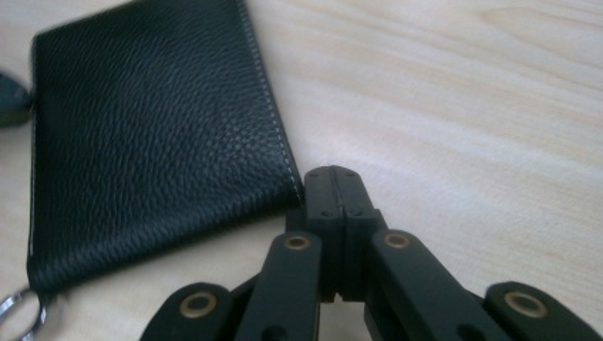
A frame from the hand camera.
- Quick sanity check: the spot at (64, 97) more than 190 millimetres out from the camera? Yes or no?
- no
- Compare the depth of the spot at (73, 23) and the spot at (266, 245); which is closer to the camera?
- the spot at (266, 245)
- Work out how far the spot at (424, 44) is from the camera's viewpoint.
- ~130 millimetres
- Tell me the distance from the viewpoint to the spot at (164, 212).
- ~112 millimetres
